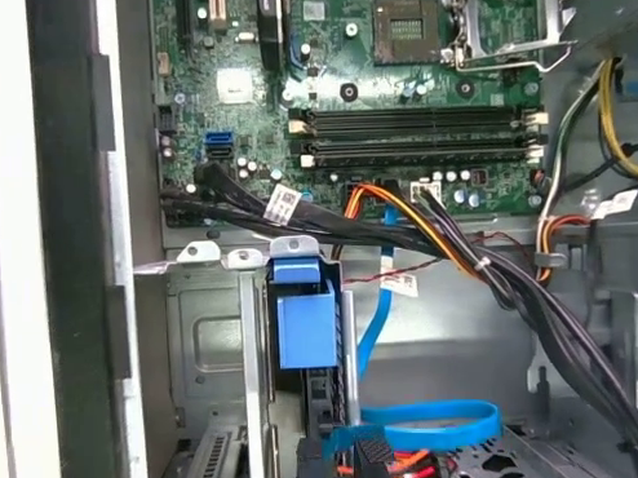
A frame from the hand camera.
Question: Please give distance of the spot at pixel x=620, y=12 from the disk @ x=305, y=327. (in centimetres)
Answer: about 23.7 cm

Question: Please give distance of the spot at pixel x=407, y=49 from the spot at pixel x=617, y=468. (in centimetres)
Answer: about 27.2 cm

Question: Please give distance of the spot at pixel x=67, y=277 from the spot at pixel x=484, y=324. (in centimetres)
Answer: about 27.6 cm

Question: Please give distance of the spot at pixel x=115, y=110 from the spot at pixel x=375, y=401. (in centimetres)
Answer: about 25.7 cm

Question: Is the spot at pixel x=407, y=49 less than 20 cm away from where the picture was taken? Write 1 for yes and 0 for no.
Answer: 0

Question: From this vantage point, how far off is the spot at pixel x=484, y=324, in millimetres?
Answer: about 353 mm

